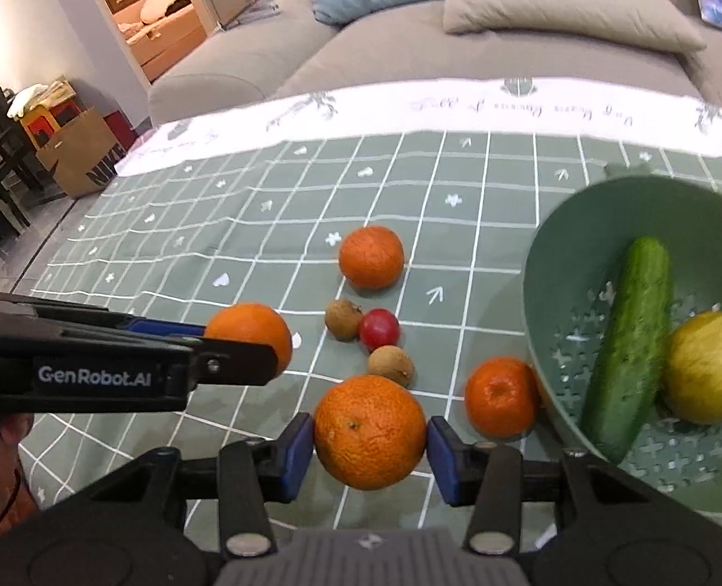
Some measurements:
Estimate the distance from the camera to the round yellow-green citrus fruit at [713, 366]. Somewhere near 15.0 cm.
Tell me how far into the scene the smooth red cherry tomato at [379, 328] sits, measured from the camera. It's roughly 26.1 cm from the lens.
is the matte green plastic colander bowl at [555, 286] closer than 10 cm to the camera No
The small stem scar at [354, 426] is how far from the camera? It's 13.1 cm away.
i need the depth for the beige fabric sofa at [378, 48] Approximately 65.3 cm.
